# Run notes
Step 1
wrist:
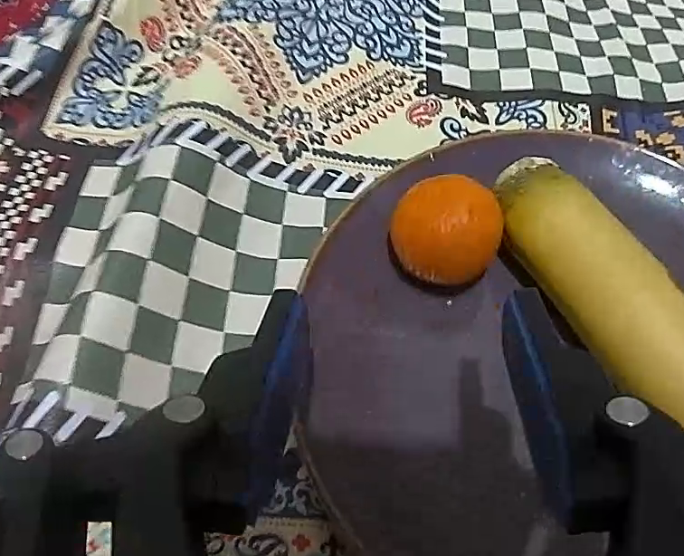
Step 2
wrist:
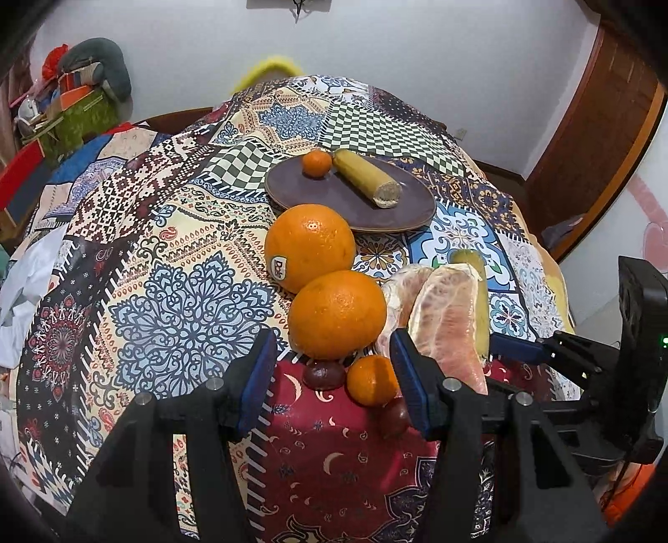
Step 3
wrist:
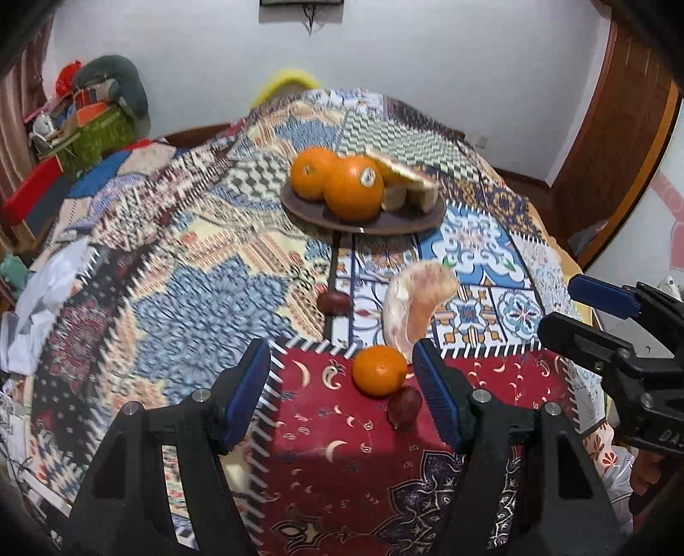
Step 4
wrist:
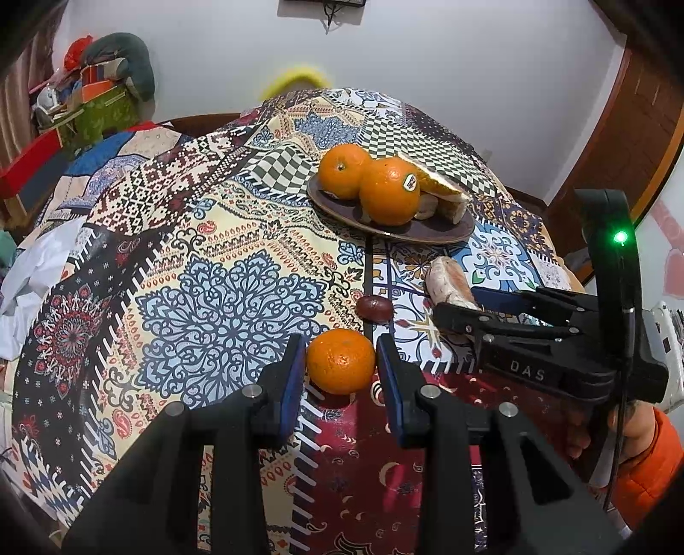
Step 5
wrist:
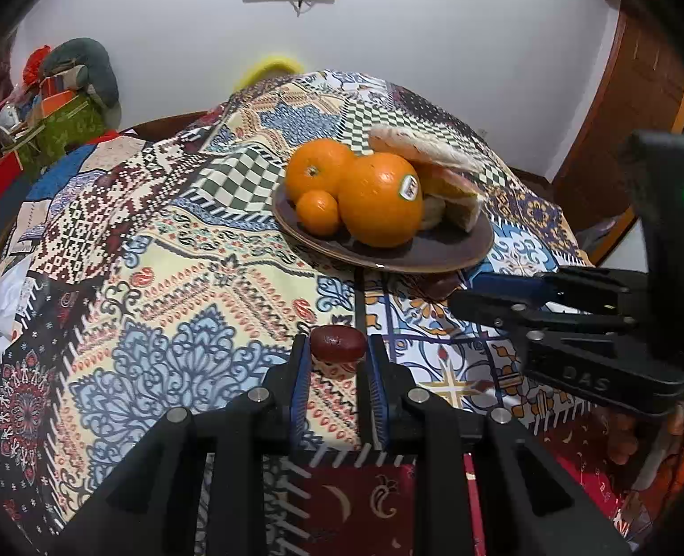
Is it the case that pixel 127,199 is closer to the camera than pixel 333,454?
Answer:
Nope
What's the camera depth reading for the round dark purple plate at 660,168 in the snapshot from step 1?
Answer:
7.9 inches
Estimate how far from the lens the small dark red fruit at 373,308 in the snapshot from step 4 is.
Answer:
7.2 inches
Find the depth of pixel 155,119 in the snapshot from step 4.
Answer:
42.1 inches
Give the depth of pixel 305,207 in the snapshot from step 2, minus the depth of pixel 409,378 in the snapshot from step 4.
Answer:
3.5 inches
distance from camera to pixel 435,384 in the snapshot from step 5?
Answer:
5.5 inches
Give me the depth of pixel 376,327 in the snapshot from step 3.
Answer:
7.7 inches
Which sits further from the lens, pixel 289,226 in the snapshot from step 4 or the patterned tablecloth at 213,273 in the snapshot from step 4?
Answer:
Pixel 289,226 in the snapshot from step 4
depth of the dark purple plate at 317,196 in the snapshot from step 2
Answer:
10.6 inches
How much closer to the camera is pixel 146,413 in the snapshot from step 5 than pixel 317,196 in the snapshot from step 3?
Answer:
7.3 inches
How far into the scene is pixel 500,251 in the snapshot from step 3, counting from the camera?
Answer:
10.2 inches
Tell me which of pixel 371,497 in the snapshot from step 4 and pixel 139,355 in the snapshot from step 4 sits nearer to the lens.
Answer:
Pixel 371,497 in the snapshot from step 4
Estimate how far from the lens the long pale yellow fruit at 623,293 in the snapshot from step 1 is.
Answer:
6.1 inches
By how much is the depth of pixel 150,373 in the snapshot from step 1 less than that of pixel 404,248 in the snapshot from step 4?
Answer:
3.5 inches
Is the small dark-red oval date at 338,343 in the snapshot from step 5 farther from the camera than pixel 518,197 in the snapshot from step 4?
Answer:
Nope
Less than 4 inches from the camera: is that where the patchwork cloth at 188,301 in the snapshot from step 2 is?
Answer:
Nope
